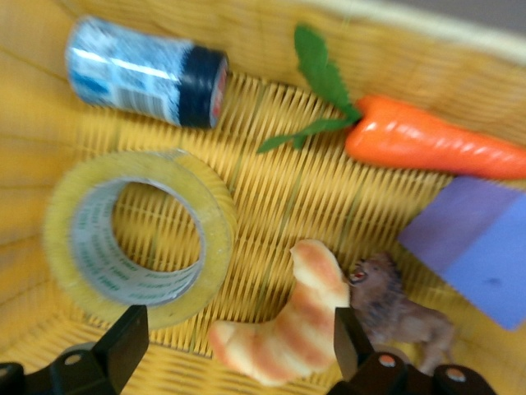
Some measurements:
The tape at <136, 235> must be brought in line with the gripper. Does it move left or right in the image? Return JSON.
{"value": "right"}
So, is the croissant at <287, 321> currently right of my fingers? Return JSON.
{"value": true}
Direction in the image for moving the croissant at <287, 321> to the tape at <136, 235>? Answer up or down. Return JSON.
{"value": "up"}
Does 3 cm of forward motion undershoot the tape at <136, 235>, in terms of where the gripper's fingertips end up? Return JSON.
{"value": true}
